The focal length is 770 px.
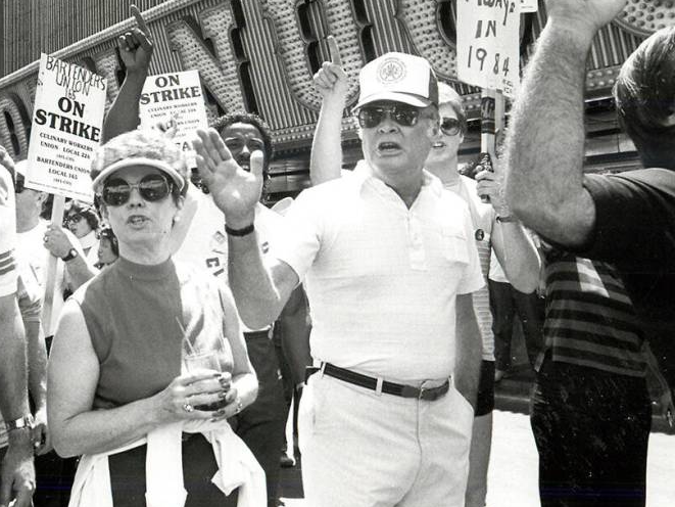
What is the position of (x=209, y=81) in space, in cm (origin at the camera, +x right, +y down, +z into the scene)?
(-177, -238, 1046)

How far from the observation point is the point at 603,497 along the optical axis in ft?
8.91

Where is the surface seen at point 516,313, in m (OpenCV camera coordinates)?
(1.78, 0.59, 7.73)

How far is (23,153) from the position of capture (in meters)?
14.6

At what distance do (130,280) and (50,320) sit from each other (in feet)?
4.46

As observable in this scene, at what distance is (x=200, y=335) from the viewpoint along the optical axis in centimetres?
227

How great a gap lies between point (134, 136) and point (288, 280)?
0.66 m

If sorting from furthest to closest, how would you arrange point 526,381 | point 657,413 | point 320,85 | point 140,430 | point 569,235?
1. point 526,381
2. point 657,413
3. point 320,85
4. point 140,430
5. point 569,235

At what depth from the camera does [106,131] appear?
9.87 feet

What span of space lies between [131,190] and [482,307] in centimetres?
185

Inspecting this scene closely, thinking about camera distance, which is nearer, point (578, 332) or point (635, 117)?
point (635, 117)

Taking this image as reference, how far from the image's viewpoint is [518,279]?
10.5ft

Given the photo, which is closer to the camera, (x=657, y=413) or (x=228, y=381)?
(x=228, y=381)

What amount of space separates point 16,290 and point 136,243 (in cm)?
60

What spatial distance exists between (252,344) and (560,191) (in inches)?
86.2

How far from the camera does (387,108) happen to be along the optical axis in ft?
9.02

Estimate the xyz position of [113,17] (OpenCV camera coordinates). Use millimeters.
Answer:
(-3476, -3657, 11669)

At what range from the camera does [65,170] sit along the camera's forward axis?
3716mm

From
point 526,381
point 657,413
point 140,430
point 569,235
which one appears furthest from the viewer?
point 526,381

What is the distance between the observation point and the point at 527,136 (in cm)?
145

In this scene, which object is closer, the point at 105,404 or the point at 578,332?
the point at 105,404

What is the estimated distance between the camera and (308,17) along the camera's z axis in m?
8.96

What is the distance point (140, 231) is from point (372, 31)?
669cm
